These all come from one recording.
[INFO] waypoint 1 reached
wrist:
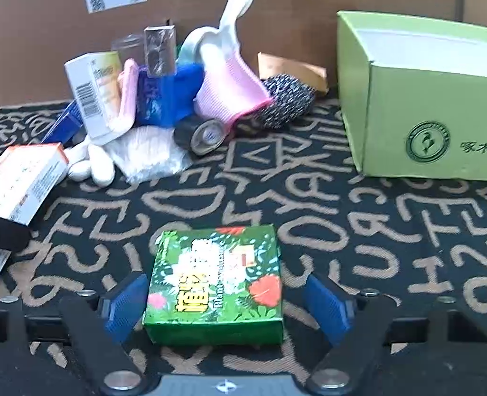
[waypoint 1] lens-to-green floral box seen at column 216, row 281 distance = 0.133 m
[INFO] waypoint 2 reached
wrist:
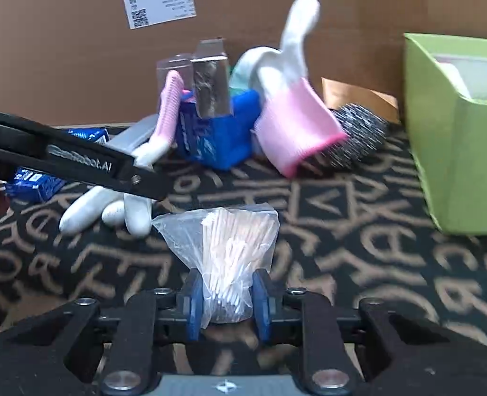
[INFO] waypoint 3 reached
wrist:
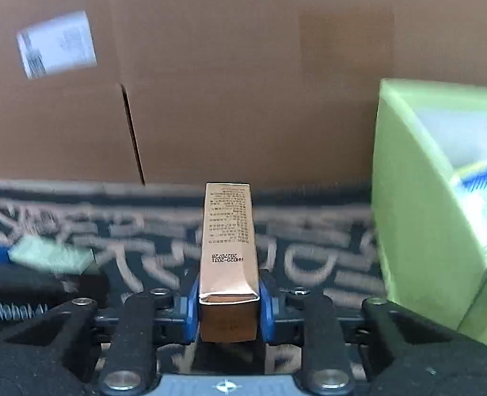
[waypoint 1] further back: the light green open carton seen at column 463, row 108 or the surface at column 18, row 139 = The surface at column 18, row 139
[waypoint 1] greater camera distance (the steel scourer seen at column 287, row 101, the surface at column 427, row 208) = The steel scourer seen at column 287, row 101
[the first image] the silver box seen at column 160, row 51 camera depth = 0.248 m
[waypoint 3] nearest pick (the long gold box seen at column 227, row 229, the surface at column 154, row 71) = The long gold box seen at column 227, row 229
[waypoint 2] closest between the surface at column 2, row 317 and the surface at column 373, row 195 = The surface at column 2, row 317
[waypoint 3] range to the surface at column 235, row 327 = 0.115 m
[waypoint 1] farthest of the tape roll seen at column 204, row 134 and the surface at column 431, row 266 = The tape roll seen at column 204, row 134
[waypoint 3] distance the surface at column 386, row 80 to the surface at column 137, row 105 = 0.202 m
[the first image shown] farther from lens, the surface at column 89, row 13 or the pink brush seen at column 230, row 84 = The surface at column 89, row 13
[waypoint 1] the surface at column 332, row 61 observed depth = 0.376 m
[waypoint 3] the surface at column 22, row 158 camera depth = 0.321 m
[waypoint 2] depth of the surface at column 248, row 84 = 0.283 m
